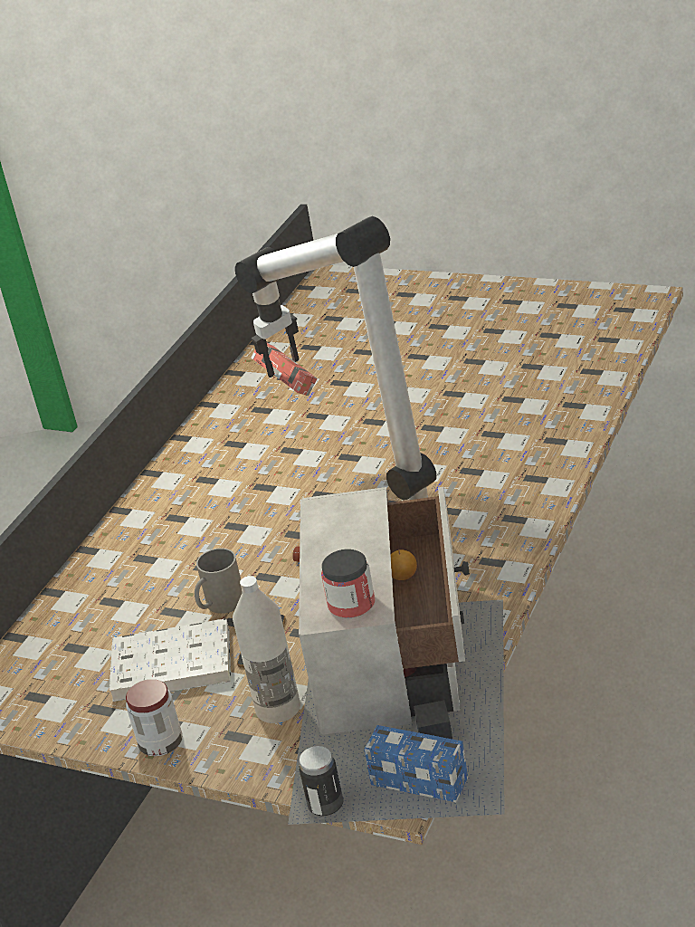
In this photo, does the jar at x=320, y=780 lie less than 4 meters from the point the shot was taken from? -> Yes.
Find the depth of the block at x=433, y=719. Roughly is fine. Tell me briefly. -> Roughly 2.9 meters.
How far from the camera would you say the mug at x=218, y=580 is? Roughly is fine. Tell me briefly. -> Depth: 3.3 meters.
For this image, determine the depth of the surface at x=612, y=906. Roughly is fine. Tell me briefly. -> I'd estimate 3.5 meters.
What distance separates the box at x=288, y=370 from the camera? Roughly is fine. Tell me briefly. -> Approximately 3.5 meters.
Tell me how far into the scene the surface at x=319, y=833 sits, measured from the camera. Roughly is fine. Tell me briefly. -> About 3.8 meters.
